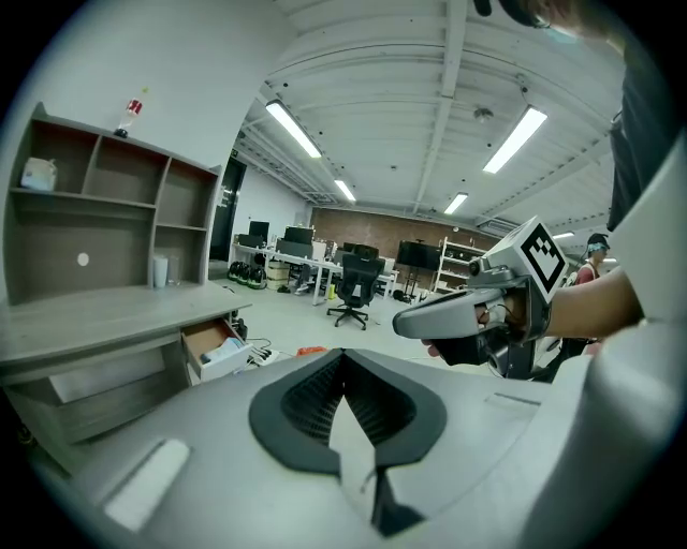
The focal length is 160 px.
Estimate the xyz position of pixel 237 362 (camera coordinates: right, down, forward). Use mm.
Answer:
(-386, 341, 491)

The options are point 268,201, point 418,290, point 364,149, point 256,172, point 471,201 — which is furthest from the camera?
point 418,290

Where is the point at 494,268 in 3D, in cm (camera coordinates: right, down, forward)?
(17.2, -0.3, 14.5)

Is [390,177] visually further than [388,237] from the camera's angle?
No

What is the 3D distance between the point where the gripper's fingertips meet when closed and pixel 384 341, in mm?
2116

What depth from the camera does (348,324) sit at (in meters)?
2.29

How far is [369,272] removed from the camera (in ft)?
6.60

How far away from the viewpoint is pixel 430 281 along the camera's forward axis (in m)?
4.49

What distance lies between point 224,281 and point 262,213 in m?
2.13

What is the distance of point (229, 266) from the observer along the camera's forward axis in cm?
338.8

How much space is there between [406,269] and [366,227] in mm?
1787

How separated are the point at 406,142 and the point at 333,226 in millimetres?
3487

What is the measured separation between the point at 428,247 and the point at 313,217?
385.4cm

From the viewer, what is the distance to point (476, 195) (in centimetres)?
288.6

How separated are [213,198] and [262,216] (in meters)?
3.94

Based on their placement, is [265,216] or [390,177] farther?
[265,216]

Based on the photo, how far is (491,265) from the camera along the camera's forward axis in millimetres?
150

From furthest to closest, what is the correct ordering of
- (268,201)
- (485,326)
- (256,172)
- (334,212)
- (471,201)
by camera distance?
(334,212) → (268,201) → (256,172) → (471,201) → (485,326)

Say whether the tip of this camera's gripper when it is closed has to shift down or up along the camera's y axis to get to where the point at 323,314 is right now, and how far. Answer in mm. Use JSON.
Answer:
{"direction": "down", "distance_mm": 632}

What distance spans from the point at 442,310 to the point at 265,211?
15.994 feet

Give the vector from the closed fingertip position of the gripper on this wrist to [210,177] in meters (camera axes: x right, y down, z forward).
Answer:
(-0.674, -0.528, 0.510)

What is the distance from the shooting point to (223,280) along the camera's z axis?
2.95 m

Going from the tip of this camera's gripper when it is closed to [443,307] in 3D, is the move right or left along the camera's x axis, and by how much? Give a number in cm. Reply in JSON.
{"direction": "right", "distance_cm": 8.2}

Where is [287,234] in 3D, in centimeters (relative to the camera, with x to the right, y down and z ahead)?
(-106.6, -70.8, 300.1)

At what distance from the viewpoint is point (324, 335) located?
6.157 feet

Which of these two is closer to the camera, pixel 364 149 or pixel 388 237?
pixel 364 149

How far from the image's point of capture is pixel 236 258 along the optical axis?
11.645 feet
